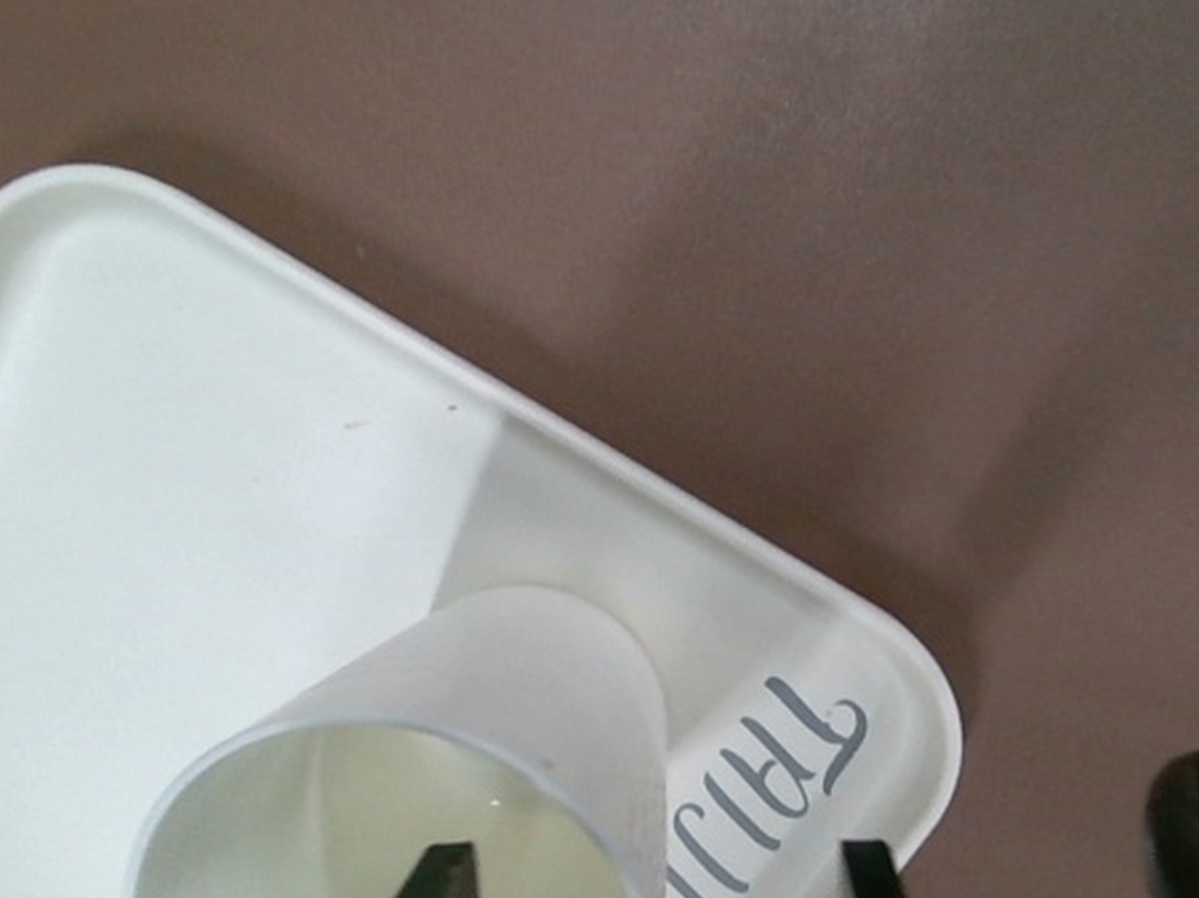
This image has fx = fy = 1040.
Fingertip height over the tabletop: 0.060 m
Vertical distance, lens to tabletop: 0.202 m
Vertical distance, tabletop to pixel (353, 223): 0.000 m
